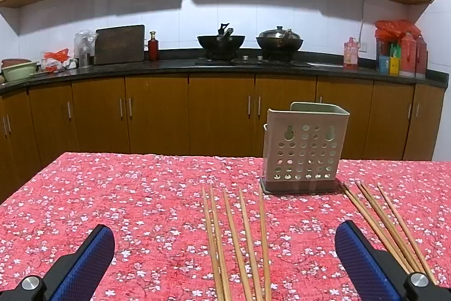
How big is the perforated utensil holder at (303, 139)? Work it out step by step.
Actual span ≈ 15.7 cm
Edges: (302, 193), (307, 102)
Apparent span = sqrt((307 - 302)^2 + (193 - 102)^2) = 91 px
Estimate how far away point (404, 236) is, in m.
0.313
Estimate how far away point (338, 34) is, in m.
1.926
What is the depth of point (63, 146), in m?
1.578
